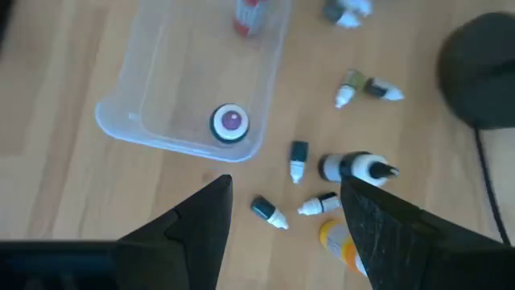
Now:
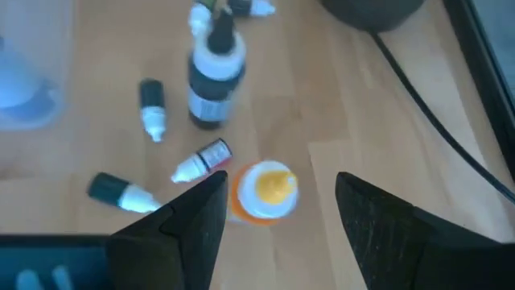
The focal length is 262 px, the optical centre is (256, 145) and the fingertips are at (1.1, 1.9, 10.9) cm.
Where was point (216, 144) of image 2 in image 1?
[332, 197]
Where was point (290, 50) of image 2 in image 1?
[403, 132]
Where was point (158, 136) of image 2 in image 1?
[296, 180]
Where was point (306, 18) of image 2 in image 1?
[425, 105]
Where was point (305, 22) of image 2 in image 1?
[423, 109]
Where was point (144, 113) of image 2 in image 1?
[292, 163]
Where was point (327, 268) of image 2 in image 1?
out of view
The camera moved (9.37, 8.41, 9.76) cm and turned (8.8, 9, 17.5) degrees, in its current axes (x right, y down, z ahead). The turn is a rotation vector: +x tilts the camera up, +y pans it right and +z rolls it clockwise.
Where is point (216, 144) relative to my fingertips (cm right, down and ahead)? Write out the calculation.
Same point in image 1: (332, 197)
Lens distortion: small
Corrected for the turn = (332, 197) rotated by (-8.8, -9, -17.5) degrees = (309, 218)
Disparity in x = 309 − 216 = 93 px
Pixels from centre = 309 − 256 = 53 px
Depth = (focal length × move right − pixels from centre × move ahead) / disparity = (262 × 9.37 − 53 × 9.76) / 93 = (2454.94 − 517.28) / 93 = 1937.66 / 93 = 20.8 cm
Right of the camera = (x − centre x) × depth / focal length = (216 − 256) × 20.8 / 262 = -3.2 cm
Down from the camera = (y − centre y) × depth / focal length = (144 − 145) × 20.8 / 262 = -0.1 cm
From the fingertips = (right, down, depth) − fingertips = (-3.2, -0.1, 20.8) − (1.1, 1.9, 10.9) = (-4.3, -2.0, 9.9) cm
Would closing now pinch that exact spot? no
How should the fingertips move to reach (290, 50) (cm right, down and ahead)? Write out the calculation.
Same point in image 1: (403, 132)
Lens distortion: small
Corrected for the turn = (403, 132) rotated by (-8.8, -9, -17.5) degrees = (349, 137)
Disparity in y = 137 − 50 = 87 px
Pixels from centre = 137 − 145 = -8 px
Depth = (focal length × move down − pixels from centre × move ahead) / disparity = (262 × 8.41 − (-8) × 9.76) / 87 = (2203.42 − (-78.08)) / 87 = 2281.5 / 87 = 26.2 cm
Right of the camera = (x − centre x) × depth / focal length = (290 − 256) × 26.2 / 262 = 3.4 cm
Down from the camera = (y − centre y) × depth / focal length = (50 − 145) × 26.2 / 262 = -9.5 cm
From the fingertips = (right, down, depth) − fingertips = (3.4, -9.5, 26.2) − (1.1, 1.9, 10.9) = (2.3, -11.4, 15.3) cm
Would closing now pinch that exact spot? no
